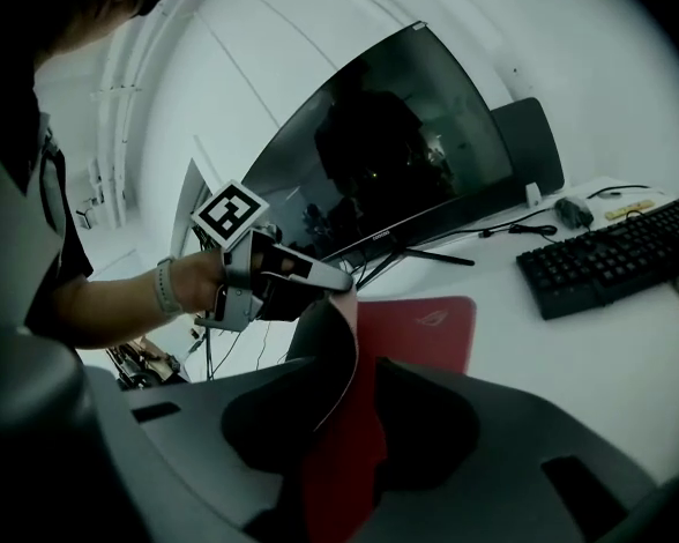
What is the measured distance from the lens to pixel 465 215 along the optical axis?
381mm

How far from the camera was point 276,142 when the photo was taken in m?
0.376

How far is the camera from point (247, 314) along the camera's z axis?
0.563 feet

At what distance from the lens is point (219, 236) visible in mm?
154

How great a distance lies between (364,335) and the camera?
304mm

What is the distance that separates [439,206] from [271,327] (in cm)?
65.0

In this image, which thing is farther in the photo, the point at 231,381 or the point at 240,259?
the point at 240,259

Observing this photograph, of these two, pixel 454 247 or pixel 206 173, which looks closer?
pixel 454 247

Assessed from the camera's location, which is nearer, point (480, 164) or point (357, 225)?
point (480, 164)

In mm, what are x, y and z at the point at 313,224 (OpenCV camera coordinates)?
(-71, -126, 463)

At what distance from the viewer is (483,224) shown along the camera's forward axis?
1.203ft

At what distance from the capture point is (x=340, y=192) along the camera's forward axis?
15.12 inches

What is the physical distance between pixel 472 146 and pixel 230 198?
38.4 centimetres

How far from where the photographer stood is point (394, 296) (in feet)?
1.171

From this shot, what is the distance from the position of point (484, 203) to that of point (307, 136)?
1.502ft

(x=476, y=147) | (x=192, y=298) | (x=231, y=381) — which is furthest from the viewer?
(x=476, y=147)

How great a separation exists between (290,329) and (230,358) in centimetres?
33.5

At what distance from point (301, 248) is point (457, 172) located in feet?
1.447

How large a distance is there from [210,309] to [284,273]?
0.093 meters

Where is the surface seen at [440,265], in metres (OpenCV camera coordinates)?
(0.219, -0.015, 0.346)

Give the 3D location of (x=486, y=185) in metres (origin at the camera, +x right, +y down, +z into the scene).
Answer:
(0.272, -0.164, 0.245)

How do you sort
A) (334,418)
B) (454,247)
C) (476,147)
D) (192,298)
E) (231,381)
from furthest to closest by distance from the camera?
(454,247) > (476,147) > (334,418) > (192,298) > (231,381)

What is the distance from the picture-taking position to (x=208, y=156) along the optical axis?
751 millimetres
